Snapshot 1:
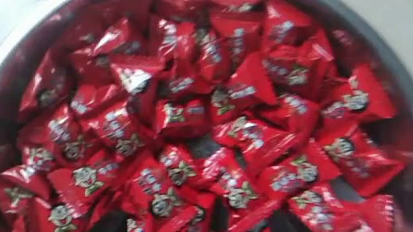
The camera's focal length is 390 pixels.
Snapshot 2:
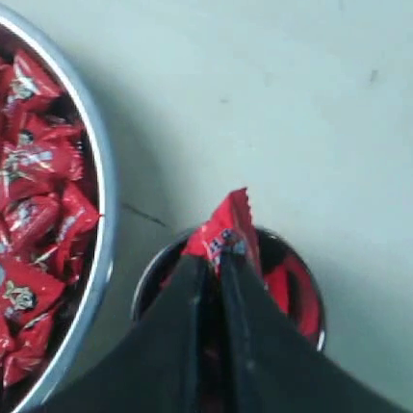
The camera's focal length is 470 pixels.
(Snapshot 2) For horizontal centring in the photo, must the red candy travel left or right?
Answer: Right
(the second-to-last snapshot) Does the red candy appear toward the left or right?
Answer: Right
